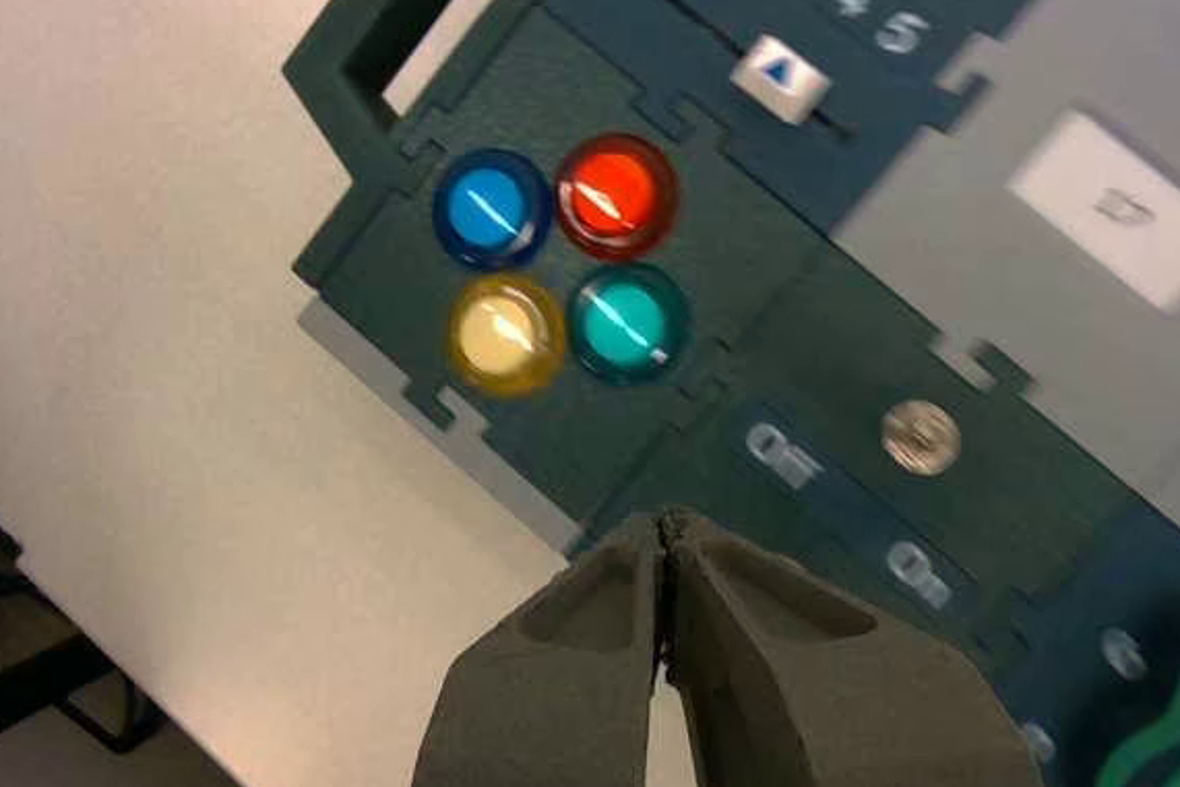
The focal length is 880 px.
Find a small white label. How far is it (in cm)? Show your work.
Location: (1098, 191)
Edges: (1089, 255), (1156, 170)
Size in the image = sqrt((1156 - 1089)^2 + (255 - 170)^2) = 108 px
Physical size: about 2.5 cm
Depth = focal length * physical size / size in the image = 880 * 2.5 / 108 = 20.4 cm
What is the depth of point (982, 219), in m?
0.213
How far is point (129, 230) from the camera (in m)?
0.344
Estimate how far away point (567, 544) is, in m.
0.233
